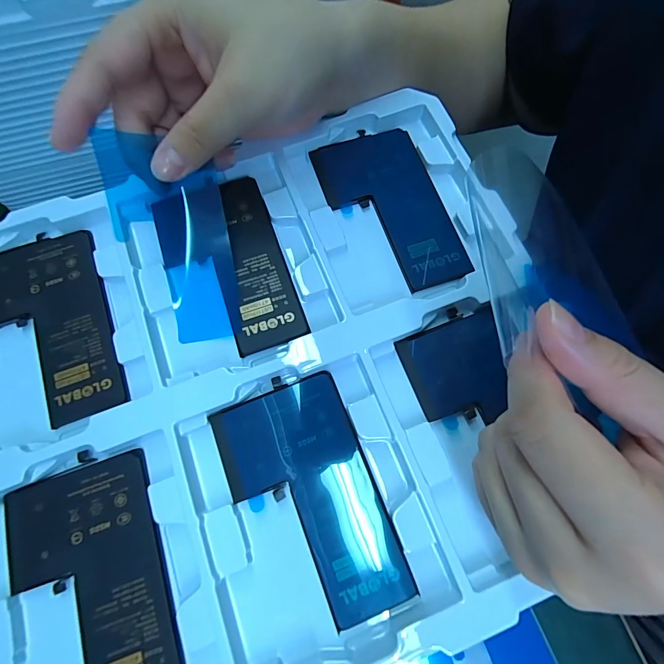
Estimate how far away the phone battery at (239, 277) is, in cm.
20.7
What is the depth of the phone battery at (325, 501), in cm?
17.3
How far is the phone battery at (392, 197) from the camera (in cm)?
21.8
